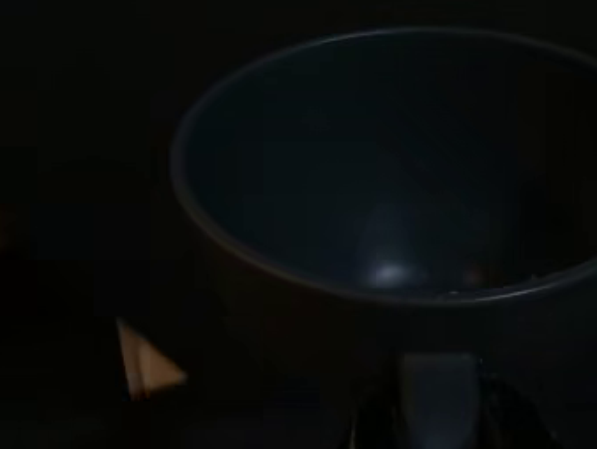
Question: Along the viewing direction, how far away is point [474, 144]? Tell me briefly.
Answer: 18.1 cm or so.

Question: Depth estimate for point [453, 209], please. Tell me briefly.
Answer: About 18.5 cm from the camera.

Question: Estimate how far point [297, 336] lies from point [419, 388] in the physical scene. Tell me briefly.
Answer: About 2.7 cm, straight-line.

